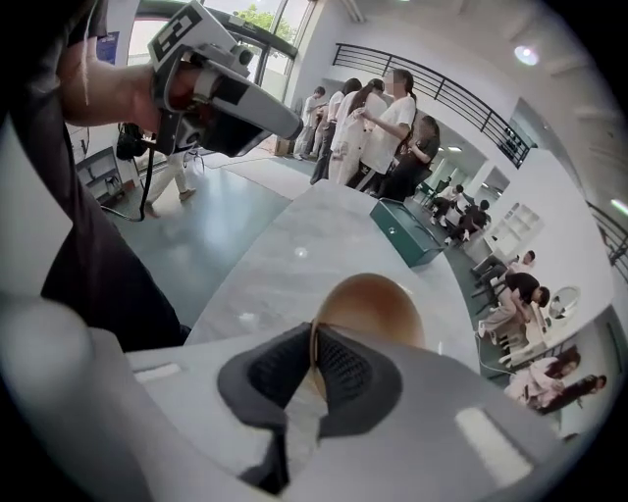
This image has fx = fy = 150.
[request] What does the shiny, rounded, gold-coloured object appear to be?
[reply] It appears to be a bowl.
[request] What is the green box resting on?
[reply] The green box is resting on a pale, shiny tabletop.
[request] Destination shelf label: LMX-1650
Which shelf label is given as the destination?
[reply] The destination shelf label is LMX-1650.
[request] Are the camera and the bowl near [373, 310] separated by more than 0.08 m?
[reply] yes
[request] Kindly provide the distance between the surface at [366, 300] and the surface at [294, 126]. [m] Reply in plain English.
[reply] 0.18 m
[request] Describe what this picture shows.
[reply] A fisheye view from a gripper shows a round item held in its dark jaws, with a person working close by on the left and groups of people standing and sitting in a large bright room.
